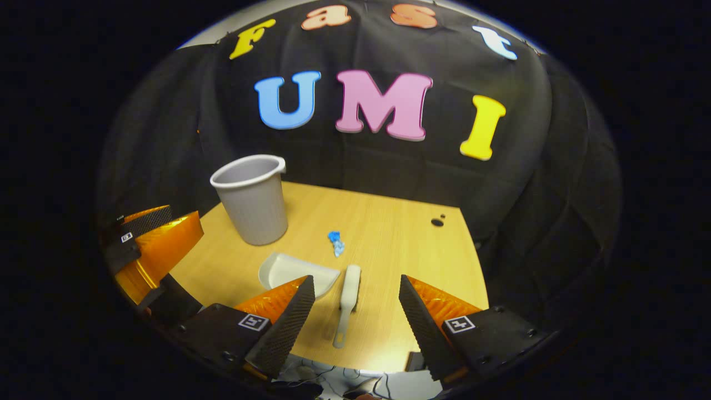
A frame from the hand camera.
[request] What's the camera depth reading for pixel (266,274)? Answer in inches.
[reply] Approximately 16 inches
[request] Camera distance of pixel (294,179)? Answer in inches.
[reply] Approximately 33 inches
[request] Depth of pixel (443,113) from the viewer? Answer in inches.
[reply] Approximately 19 inches
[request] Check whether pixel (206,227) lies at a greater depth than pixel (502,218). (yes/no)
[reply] No
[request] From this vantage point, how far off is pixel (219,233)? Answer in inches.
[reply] Approximately 20 inches
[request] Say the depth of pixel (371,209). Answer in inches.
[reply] Approximately 28 inches
